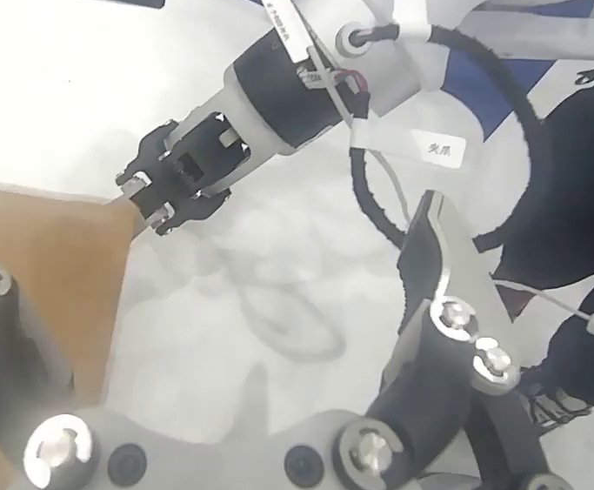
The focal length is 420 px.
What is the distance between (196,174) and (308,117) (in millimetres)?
57

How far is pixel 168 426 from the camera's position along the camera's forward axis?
9.00 inches

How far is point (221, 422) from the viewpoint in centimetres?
23.8

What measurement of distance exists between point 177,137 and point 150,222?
1.62 inches

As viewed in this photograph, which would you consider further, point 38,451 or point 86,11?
point 86,11

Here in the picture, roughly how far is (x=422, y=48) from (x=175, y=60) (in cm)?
28.4

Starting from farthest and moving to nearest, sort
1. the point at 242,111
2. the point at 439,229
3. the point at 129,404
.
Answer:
the point at 129,404, the point at 242,111, the point at 439,229

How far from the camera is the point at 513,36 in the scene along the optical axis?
0.173m

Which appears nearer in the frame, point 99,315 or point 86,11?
point 99,315

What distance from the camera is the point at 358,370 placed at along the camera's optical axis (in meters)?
0.275

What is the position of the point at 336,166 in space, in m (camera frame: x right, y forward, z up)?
(0.032, 0.351, 0.065)

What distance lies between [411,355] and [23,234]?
10.04 inches

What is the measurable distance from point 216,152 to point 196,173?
13 mm

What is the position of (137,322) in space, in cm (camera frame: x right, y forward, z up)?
(-9.5, 24.9, -4.8)

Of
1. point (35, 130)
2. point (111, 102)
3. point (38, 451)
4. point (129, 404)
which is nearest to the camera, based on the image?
point (38, 451)

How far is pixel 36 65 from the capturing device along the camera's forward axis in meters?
0.318

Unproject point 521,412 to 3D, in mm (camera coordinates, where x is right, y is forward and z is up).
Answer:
(42, 91, -31)

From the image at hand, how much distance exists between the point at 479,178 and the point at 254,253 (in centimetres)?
22.2

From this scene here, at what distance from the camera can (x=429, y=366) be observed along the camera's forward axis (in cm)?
8.5

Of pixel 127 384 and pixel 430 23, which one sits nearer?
pixel 430 23

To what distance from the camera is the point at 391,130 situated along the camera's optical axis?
0.486ft

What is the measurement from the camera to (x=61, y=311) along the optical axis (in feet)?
0.766

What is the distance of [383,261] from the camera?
1.042ft
